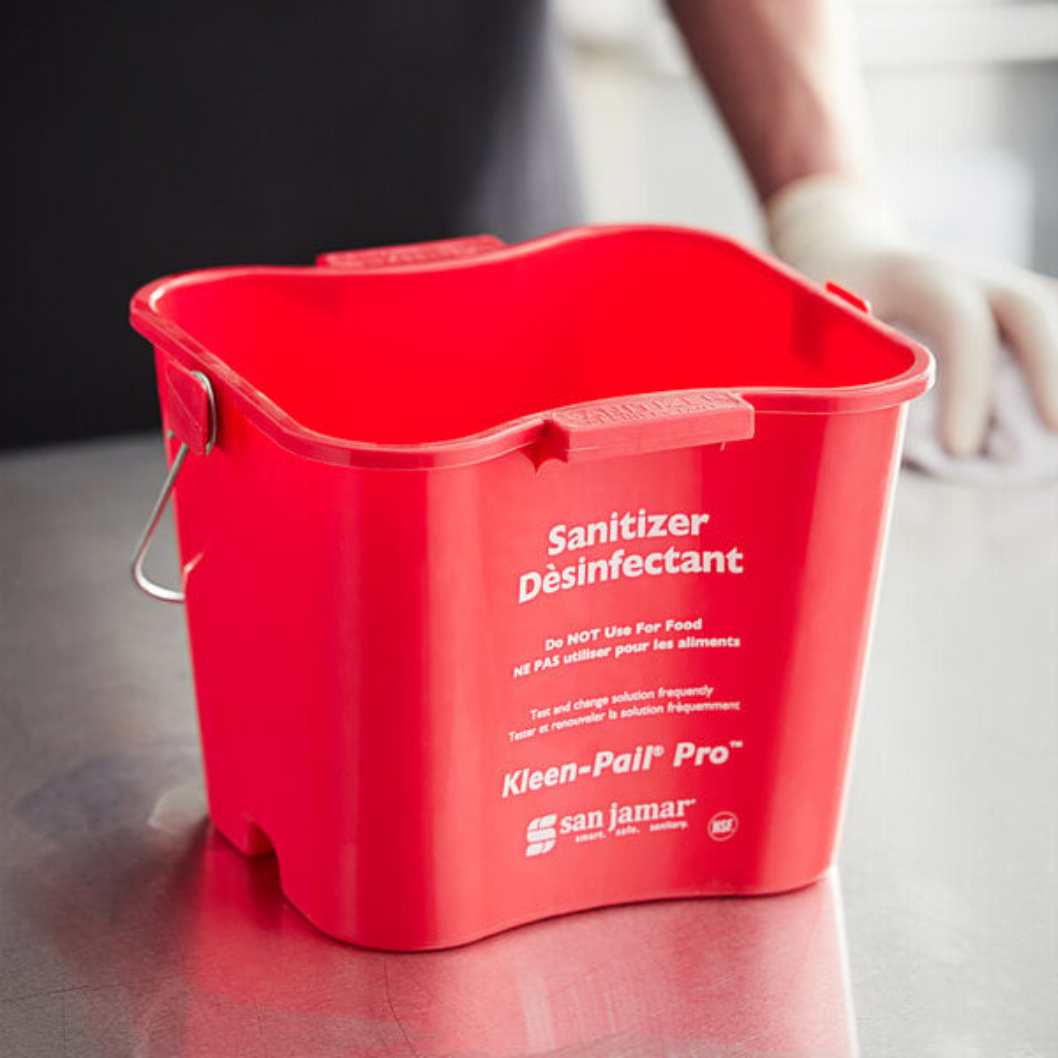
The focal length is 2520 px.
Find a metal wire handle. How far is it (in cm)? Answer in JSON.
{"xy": [163, 503], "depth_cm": 78.0}
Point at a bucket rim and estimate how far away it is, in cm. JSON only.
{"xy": [531, 422], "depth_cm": 69.0}
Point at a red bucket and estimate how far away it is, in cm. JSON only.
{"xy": [528, 566], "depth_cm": 71.5}
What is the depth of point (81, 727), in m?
0.880
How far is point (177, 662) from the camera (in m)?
0.924
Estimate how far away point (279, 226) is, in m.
1.149
